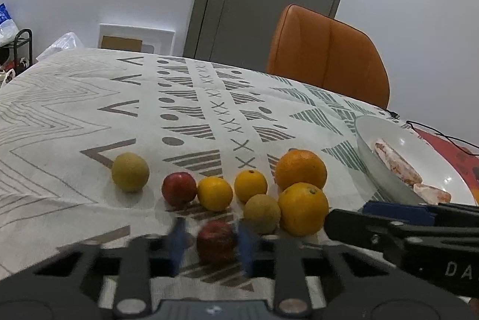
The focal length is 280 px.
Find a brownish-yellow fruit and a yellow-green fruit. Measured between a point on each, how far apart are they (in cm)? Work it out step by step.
Brownish-yellow fruit: at (262, 213), depth ≈ 17.5 cm
Yellow-green fruit: at (130, 171), depth ≈ 17.6 cm
Difference across the image ≈ 9.0 cm
Depth difference = 17.6 - 17.5 = 0.1 cm
Distance = sqrt(difference across the image^2 + depth difference^2) = sqrt(9.0^2 + 0.1^2) = 9.0 cm
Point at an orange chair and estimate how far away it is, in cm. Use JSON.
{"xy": [327, 52], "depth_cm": 74.3}
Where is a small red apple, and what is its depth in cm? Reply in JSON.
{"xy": [216, 240], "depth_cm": 14.0}
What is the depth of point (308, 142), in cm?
28.9
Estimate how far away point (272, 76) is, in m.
0.482
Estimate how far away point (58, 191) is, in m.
0.164
